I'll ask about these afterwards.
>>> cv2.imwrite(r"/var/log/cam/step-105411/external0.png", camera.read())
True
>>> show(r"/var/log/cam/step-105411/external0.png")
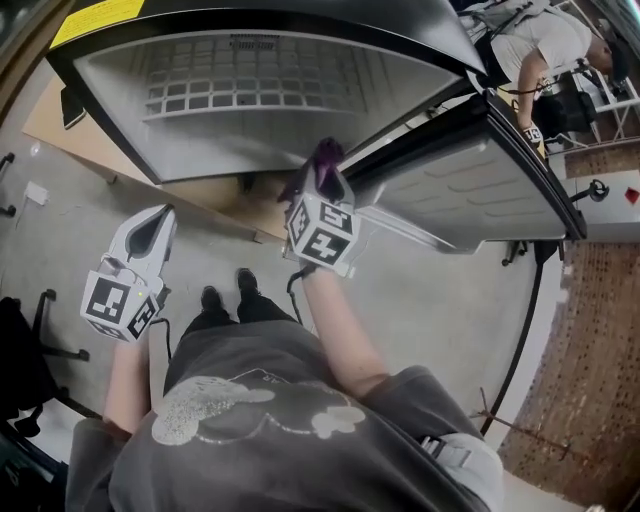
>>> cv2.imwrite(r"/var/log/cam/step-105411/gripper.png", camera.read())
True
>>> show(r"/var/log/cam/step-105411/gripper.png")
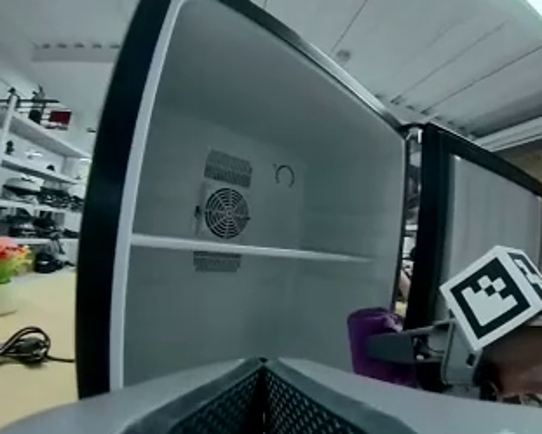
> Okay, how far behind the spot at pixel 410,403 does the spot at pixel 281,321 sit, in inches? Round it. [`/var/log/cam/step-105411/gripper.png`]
17
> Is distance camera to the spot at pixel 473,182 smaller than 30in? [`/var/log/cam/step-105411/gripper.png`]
Yes
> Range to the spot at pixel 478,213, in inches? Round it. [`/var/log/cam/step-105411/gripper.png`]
15
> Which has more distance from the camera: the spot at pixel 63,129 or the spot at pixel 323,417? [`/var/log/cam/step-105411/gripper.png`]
spot at pixel 63,129
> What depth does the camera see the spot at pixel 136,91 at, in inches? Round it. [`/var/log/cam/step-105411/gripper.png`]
6
